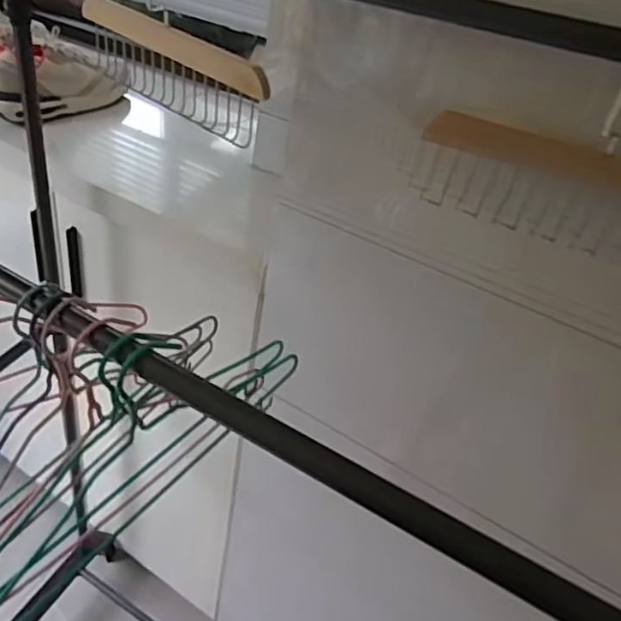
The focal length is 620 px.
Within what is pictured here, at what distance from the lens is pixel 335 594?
57.25 inches

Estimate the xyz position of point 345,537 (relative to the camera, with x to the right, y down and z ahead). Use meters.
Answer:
(0.065, 0.505, 1.462)

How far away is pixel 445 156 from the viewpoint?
556mm

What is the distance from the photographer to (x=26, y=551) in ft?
4.105

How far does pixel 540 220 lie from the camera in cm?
55.5

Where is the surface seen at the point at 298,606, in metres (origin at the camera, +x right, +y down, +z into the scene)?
(-0.041, 0.660, 1.454)

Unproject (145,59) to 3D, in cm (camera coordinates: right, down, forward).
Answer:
(-28.8, -43.4, 101.7)

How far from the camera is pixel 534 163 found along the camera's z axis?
1.740 ft

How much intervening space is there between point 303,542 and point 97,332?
3.816ft

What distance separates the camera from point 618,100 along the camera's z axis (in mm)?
459

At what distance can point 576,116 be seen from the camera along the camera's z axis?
482mm

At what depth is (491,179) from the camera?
55.3cm

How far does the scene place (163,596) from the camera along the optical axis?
146.4 centimetres
